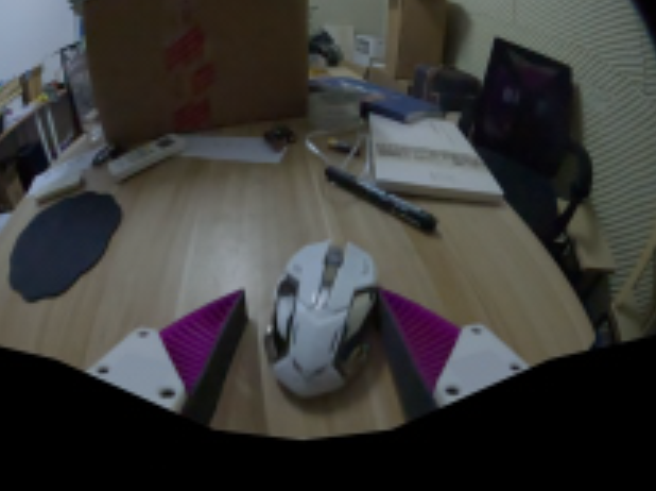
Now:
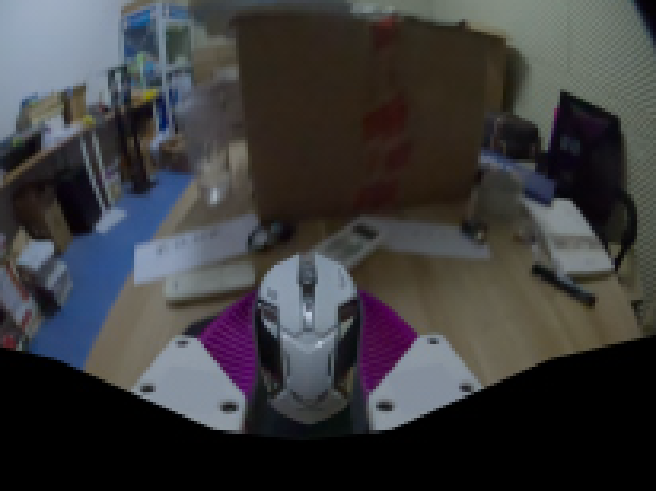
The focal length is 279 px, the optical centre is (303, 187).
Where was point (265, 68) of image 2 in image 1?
[99, 30]
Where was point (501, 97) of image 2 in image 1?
[440, 51]
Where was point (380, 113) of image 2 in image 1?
[180, 44]
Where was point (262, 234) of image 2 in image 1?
[104, 153]
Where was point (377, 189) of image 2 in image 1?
[191, 110]
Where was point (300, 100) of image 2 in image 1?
[120, 47]
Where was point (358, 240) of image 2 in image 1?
[153, 148]
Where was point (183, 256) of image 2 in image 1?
[57, 175]
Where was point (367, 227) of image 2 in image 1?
[170, 140]
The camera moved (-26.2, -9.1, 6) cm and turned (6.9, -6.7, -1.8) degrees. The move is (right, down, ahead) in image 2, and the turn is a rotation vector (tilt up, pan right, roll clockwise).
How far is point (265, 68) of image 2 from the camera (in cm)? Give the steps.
Same point in image 1: (99, 30)
Lens distortion: too large to triangulate
Depth ≈ 33.7 cm
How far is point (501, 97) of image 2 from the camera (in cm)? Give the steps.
Same point in image 1: (440, 51)
Lens distortion: too large to triangulate
Depth ≈ 168.7 cm
